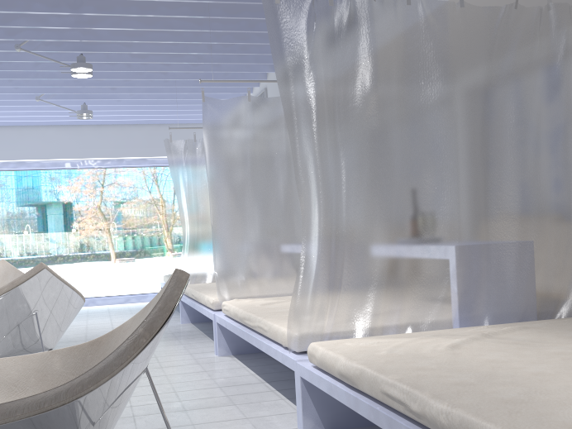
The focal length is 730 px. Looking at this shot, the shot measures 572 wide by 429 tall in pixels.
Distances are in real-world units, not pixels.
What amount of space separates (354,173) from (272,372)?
68.7 inches

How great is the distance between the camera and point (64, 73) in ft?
23.5

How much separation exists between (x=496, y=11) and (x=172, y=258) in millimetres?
9088

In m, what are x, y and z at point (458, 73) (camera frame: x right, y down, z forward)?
(0.77, -0.63, 3.30)

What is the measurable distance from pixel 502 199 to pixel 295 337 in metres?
1.17

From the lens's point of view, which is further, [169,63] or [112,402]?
[169,63]

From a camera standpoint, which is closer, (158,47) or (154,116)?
(158,47)

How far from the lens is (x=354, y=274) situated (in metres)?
3.20

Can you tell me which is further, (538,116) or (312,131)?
(538,116)

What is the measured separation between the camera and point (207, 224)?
7487 millimetres

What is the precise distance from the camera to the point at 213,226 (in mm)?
5271

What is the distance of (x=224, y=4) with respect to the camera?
17.8 feet

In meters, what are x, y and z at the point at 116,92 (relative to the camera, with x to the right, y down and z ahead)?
(-1.82, -1.31, 7.96)

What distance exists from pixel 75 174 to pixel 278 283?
708 cm

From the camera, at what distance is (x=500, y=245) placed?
11.2 feet

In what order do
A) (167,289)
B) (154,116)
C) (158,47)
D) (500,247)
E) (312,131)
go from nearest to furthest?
(167,289), (312,131), (500,247), (158,47), (154,116)

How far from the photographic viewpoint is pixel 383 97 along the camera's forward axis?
321 cm

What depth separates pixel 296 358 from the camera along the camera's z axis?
10.4 feet

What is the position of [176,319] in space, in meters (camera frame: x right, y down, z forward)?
(-1.16, 1.12, 7.76)

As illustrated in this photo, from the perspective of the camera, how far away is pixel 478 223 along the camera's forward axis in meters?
3.39

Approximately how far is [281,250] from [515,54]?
245 cm

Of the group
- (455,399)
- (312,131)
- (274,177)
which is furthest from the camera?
(274,177)

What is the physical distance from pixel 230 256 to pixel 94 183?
692 cm
